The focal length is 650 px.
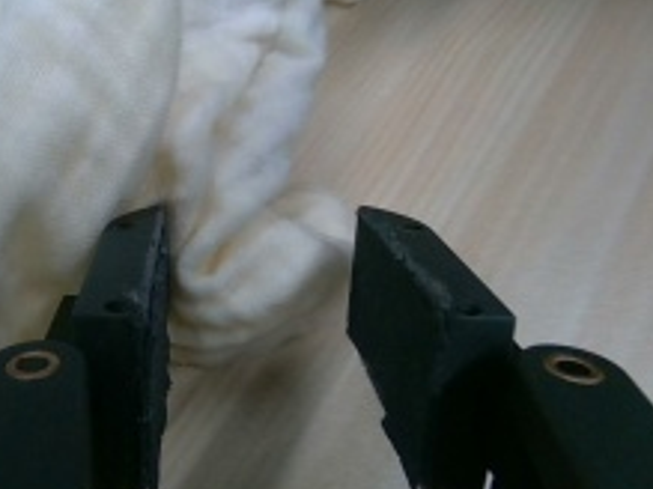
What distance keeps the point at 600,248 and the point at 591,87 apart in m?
0.05

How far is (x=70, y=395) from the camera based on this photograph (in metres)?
0.06

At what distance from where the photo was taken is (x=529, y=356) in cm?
7.4

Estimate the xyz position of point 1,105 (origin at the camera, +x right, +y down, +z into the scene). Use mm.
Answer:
(-44, -19, 80)

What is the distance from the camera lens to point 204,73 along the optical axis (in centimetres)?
10.3

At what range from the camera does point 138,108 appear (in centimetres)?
9.2

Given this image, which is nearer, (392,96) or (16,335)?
(16,335)

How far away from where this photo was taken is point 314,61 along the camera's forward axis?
106mm

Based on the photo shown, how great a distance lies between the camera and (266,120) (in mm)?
99

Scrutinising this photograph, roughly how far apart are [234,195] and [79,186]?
0.080 ft

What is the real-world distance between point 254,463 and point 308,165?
0.212 ft

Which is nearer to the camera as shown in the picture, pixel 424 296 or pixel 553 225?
pixel 424 296

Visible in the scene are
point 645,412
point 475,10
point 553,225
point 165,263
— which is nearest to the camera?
point 645,412

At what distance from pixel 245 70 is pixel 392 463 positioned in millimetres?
74

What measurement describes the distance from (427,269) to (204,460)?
5.8 cm

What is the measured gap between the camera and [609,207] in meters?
0.16

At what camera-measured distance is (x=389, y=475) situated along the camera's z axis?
0.394ft

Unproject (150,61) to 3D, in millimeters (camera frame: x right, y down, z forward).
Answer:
(-26, -28, 94)

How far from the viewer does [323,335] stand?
129 mm

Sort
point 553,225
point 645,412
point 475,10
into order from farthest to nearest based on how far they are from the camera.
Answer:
point 475,10 → point 553,225 → point 645,412

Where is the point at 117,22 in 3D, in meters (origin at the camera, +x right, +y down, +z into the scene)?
(-0.031, -0.033, 0.090)

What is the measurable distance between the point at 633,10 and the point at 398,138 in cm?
8.4
